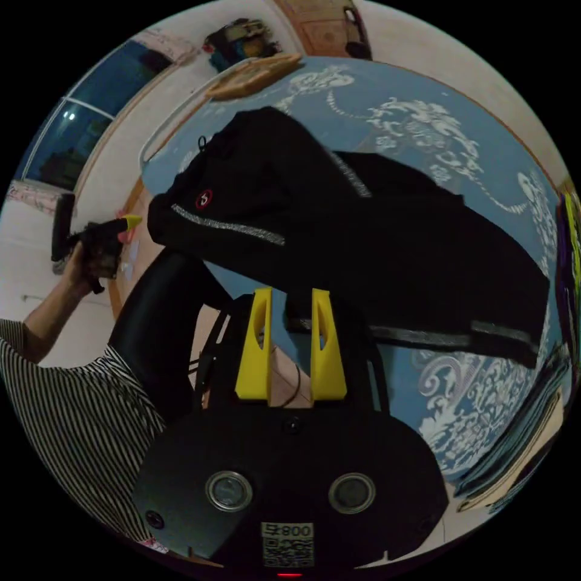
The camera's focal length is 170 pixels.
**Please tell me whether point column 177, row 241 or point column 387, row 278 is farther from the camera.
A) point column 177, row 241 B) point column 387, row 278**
A) point column 177, row 241

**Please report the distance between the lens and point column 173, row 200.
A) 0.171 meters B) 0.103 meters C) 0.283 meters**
C) 0.283 meters

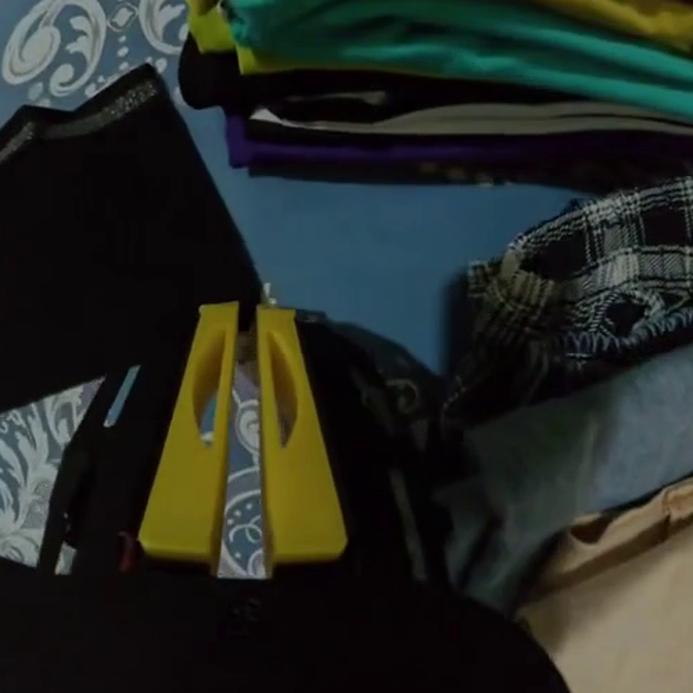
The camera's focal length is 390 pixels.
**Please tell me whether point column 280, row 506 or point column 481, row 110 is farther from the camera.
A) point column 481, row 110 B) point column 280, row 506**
A) point column 481, row 110

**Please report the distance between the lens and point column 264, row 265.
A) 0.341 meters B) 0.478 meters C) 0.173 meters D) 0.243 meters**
C) 0.173 meters

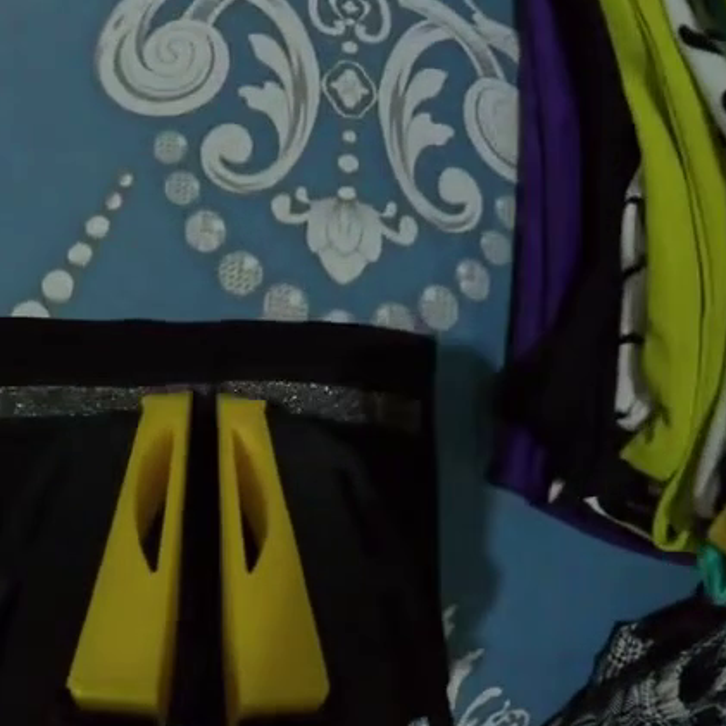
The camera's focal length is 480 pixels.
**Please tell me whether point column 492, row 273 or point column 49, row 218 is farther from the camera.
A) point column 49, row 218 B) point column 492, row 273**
B) point column 492, row 273

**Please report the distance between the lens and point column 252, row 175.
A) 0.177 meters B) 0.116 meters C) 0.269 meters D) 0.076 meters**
A) 0.177 meters

